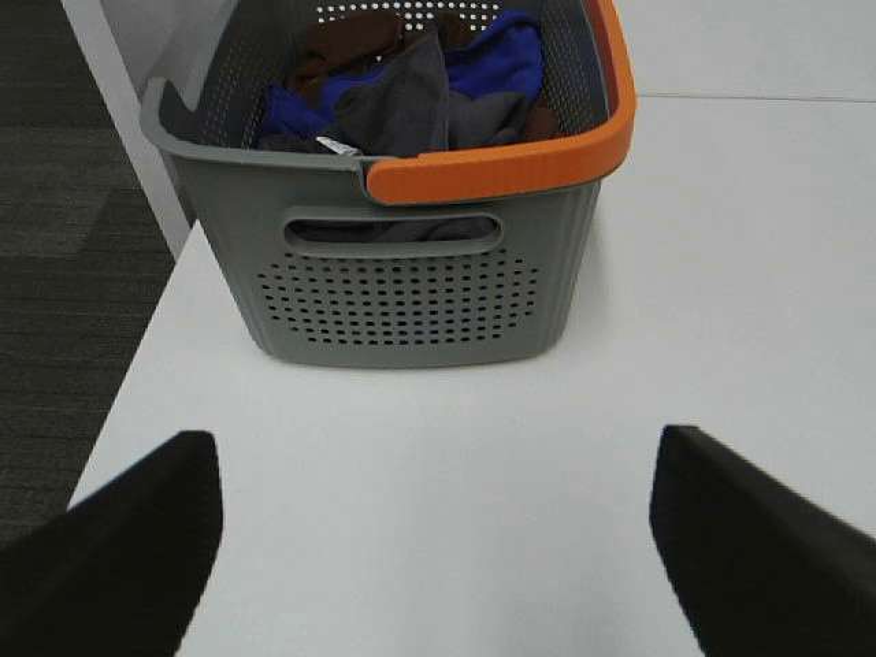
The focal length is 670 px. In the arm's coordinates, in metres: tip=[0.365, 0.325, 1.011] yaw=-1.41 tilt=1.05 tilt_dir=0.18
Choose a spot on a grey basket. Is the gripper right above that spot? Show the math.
Grey basket: pixel (485, 300)
Spot straight below the gripper: below the picture
Error right in the picture ≈ 0.028 m
Error up in the picture ≈ 0.213 m
Picture right, in the arm's axes = (cos(yaw), sin(yaw)) = (cos(-1.41), sin(-1.41)) = (0.160, -0.987)
Picture up, in the arm's axes = (-sin(yaw), cos(yaw)) = (0.987, 0.160)
Move = error right × picture right + error up × picture up = 0.028 × (0.160, -0.987) + 0.213 × (0.987, 0.160) = (0.215, 0.006) m
Goal = tip + move = (0.365, 0.325) + (0.215, 0.006) = (0.580, 0.331) m
Length of the move = √(0.215² + 0.006²) = 0.215 m
Lined up (within 0.02 m)? 0.215 ≥ 0.02, so no
